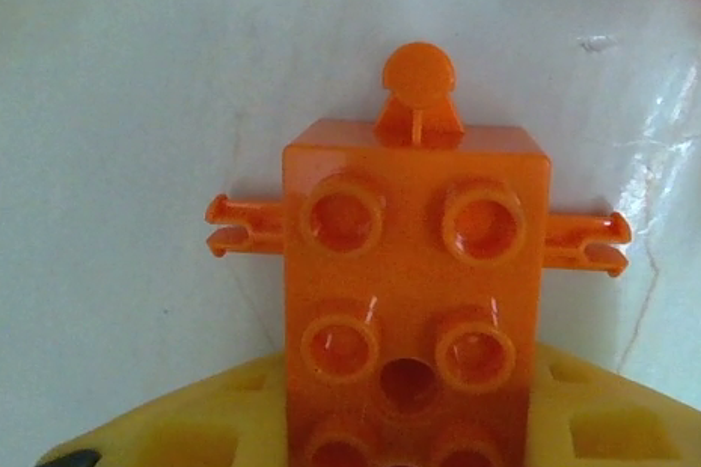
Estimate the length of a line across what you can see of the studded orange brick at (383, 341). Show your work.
True size ~ 4.3 cm
Opposite edges: (288, 446), (549, 162)
Apparent size = sqrt((549 - 288)**2 + (446 - 162)**2) = 386 px
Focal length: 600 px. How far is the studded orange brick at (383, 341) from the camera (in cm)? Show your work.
Depth = focal length * true size / apparent size = 600 * 4.3 / 386 = 6.7 cm
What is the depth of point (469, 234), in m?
0.069
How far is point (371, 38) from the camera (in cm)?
8.5
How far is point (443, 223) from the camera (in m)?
0.066
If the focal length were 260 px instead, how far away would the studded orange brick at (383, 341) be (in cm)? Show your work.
Depth = focal length * true size / apparent size = 260 * 4.3 / 386 = 2.9 cm
